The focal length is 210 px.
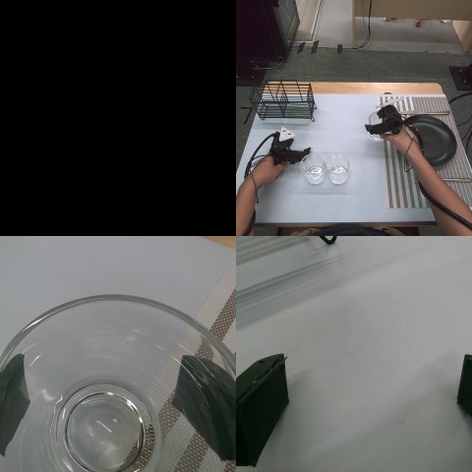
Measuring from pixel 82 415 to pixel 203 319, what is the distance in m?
0.121

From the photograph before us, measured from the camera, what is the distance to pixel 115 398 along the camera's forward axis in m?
0.138

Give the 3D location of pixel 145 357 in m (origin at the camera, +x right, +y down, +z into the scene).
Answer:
(0.019, 0.002, 0.153)

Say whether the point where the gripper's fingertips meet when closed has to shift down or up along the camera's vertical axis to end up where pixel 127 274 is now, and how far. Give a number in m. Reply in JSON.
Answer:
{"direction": "up", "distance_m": 0.078}

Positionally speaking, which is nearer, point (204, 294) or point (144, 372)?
point (144, 372)

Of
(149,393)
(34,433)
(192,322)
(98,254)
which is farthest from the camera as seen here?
(98,254)

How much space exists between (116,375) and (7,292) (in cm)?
12.7

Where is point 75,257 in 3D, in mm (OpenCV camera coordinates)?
(-42, -94, 203)

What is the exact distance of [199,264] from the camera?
0.676 ft

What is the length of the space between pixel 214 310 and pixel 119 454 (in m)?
0.136

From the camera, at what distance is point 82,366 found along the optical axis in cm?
14.7

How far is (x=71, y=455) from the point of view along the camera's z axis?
116 millimetres

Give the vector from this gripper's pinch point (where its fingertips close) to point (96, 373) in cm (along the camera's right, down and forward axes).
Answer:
(-0.6, 0.7, 3.5)

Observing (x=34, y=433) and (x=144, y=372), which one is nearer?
(x=34, y=433)

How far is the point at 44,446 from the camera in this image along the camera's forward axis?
116 mm

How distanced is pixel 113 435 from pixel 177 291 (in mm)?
132

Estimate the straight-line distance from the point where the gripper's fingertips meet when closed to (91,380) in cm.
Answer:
3.5

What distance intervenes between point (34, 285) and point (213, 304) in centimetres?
15.5

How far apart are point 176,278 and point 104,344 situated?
0.312ft

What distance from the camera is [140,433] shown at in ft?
0.414

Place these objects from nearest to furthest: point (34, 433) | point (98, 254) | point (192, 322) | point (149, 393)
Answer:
point (34, 433) < point (149, 393) < point (192, 322) < point (98, 254)

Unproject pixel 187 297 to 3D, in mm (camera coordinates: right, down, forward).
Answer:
(57, -47, 190)

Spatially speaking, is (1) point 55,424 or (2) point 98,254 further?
(2) point 98,254

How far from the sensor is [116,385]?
144 millimetres

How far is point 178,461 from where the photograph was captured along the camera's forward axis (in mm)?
115

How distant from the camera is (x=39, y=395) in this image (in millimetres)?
130

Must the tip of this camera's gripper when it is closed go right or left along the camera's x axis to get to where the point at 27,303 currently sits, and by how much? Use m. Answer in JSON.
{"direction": "left", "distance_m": 0.071}
